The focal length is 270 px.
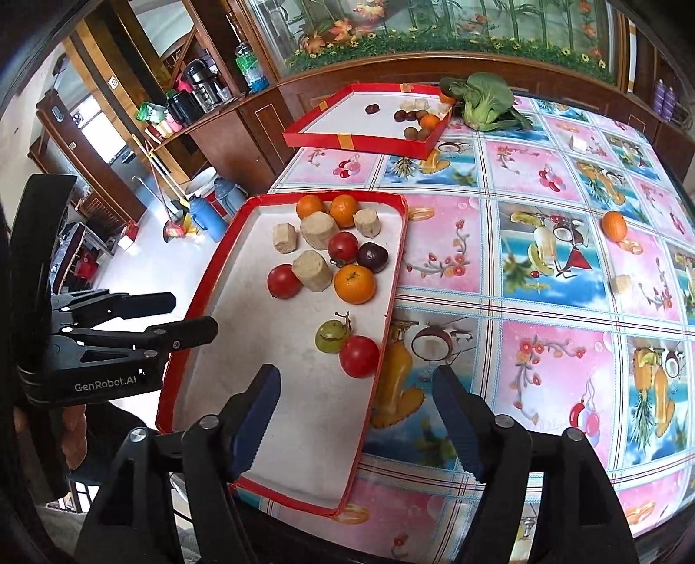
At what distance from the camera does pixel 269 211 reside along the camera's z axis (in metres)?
0.33

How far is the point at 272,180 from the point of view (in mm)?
1488

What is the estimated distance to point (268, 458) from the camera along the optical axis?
0.19 meters

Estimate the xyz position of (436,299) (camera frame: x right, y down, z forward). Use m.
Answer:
(0.073, 0.000, 0.230)

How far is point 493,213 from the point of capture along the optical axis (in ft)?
0.84

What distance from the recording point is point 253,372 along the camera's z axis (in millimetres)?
231

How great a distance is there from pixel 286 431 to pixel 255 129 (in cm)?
148.9

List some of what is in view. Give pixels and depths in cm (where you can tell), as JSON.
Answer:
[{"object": "loose orange", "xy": [613, 226]}, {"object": "leafy green vegetable", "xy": [482, 100], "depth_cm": 29.5}, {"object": "dark plum", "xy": [372, 257], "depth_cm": 24.1}, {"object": "red-rimmed tray", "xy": [308, 412], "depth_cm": 20.4}, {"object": "green tomato", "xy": [331, 336], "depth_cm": 21.2}]

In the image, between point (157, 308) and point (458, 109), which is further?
point (458, 109)

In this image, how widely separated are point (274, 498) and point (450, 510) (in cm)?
13.0

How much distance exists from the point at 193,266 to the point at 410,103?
1734 mm

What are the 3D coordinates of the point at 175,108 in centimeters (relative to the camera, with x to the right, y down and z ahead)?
(-101.6, -108.3, 96.6)

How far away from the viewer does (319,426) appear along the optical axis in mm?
197

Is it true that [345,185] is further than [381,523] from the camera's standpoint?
Yes

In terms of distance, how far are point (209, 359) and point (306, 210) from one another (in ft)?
0.63

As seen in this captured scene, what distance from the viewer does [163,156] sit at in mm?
1375

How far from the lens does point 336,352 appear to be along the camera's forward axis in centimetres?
21.8
